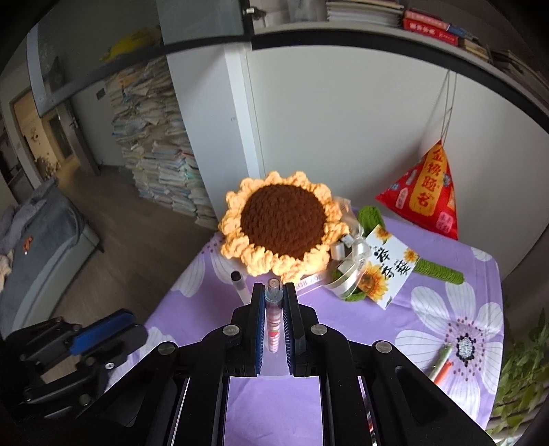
Range to the sunflower card at (384, 264) in millimetres?
=> 275 mm
Tell me the depth offset from the pink patterned pen at (273, 321) to the spot at pixel (201, 171). [millimetres]
=> 631 mm
Distance of the red pyramid-shaped pouch at (425, 196) from the lens in millimetres?
=> 353 mm
Which lies at the greater depth: the spot at pixel (292, 275) or the spot at pixel (177, 259)?
=> the spot at pixel (177, 259)
Estimate, in the real 3D scene, the distance from the sunflower card at (384, 264) to the pink patterned pen at (273, 321). [millimetres]
=> 221 mm
